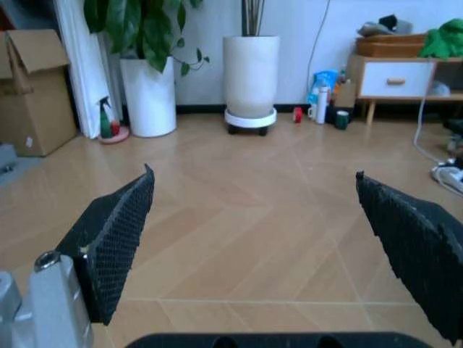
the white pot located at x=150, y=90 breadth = 1.1 feet
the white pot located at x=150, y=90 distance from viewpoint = 5.3 feet
